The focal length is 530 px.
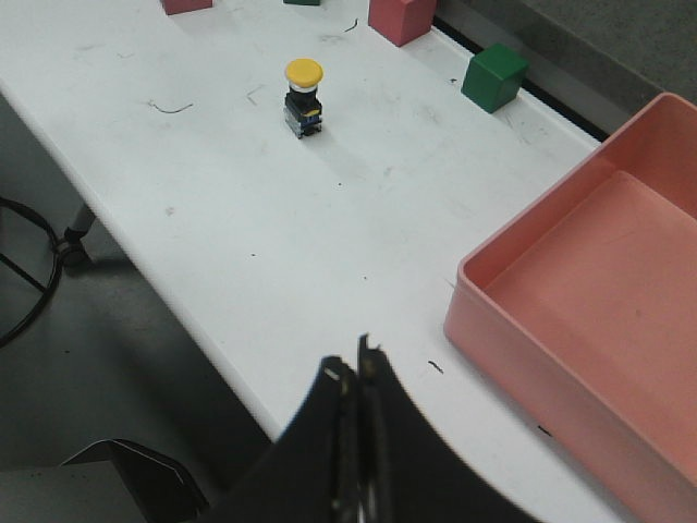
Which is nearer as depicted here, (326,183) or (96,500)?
(326,183)

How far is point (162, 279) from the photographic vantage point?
47.5 cm

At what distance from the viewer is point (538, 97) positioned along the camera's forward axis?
646mm

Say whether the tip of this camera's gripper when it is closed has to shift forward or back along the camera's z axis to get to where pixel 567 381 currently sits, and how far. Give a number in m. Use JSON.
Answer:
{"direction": "forward", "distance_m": 0.242}

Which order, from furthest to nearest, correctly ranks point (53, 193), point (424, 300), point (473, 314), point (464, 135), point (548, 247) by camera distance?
point (53, 193)
point (464, 135)
point (548, 247)
point (424, 300)
point (473, 314)

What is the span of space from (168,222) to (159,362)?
839mm

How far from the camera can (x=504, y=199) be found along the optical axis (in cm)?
55.6

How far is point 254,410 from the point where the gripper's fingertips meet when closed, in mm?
326

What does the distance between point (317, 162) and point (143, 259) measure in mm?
200

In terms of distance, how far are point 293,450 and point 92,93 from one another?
617 mm

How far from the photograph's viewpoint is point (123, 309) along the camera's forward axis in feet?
4.311

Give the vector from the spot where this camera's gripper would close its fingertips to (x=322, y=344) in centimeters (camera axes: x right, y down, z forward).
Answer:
(-2.2, 4.9, 33.6)

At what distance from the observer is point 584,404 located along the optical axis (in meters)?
0.359

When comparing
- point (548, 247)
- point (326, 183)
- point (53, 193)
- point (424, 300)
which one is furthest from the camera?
point (53, 193)

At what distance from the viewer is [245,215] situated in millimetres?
521

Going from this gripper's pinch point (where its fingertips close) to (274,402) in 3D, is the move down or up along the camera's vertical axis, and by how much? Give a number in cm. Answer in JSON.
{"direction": "down", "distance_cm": 8.9}

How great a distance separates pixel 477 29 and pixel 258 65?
27.3 cm

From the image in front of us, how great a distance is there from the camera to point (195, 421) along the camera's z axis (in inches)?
46.73

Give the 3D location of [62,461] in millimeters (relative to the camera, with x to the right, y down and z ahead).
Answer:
(-583, 439, 1118)

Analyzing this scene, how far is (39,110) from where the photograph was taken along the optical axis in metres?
0.573

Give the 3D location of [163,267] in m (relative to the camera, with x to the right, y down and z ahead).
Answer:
(-0.162, 0.017, 0.481)

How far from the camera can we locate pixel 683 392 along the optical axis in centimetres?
45.0

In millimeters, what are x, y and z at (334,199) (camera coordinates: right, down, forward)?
(-10, -49, 540)

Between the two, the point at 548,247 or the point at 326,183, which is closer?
the point at 548,247

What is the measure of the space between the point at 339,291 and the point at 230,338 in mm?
103

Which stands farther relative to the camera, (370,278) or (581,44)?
(581,44)

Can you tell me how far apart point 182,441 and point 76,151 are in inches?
31.70
